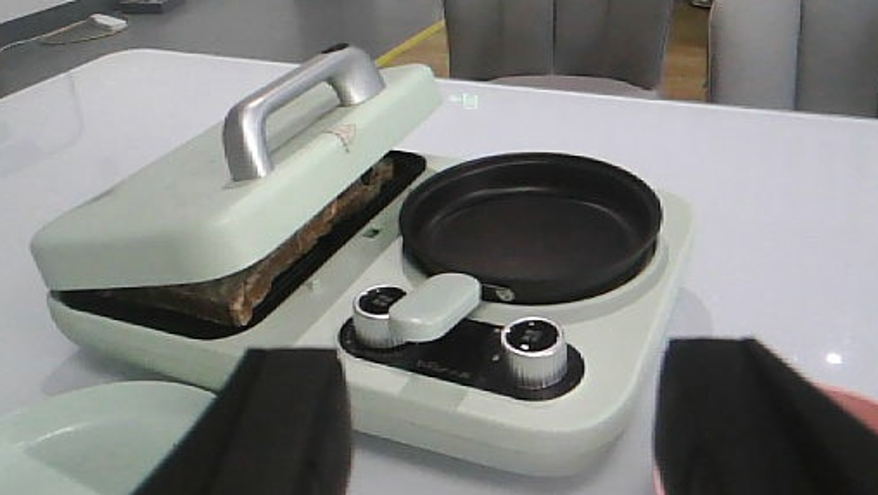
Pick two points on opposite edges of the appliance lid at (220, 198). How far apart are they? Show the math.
True span ≈ 25.8 cm
Edges: (79, 288), (427, 68)
Span in the image = √((427 − 79)² + (288 − 68)²) = 412 px
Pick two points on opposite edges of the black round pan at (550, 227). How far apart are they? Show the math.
True span ≈ 15.7 cm
Edges: (401, 228), (659, 228)
Span in the image = 659 − 401 = 258 px
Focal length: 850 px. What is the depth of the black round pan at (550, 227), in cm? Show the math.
Depth = focal length × true span ÷ span in the image = 850 × 15.7 ÷ 258 = 51.7 cm
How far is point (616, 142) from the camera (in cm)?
81.0
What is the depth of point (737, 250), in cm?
62.9
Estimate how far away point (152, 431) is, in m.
0.473
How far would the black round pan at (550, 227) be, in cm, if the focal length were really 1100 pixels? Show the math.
Depth = focal length × true span ÷ span in the image = 1100 × 15.7 ÷ 258 = 66.9 cm
